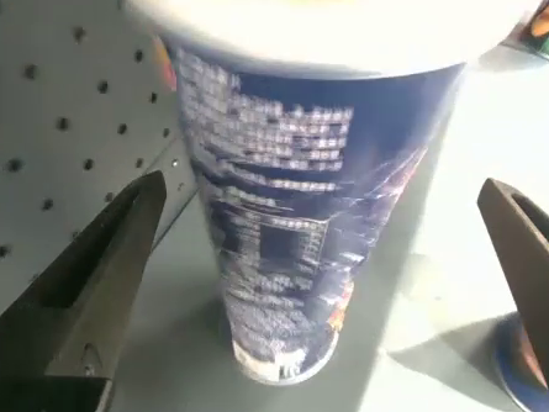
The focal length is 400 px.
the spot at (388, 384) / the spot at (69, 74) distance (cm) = 20.8
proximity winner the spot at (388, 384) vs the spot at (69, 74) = spot at (69, 74)
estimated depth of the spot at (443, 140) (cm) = 33.0
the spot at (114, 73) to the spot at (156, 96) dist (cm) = 3.4
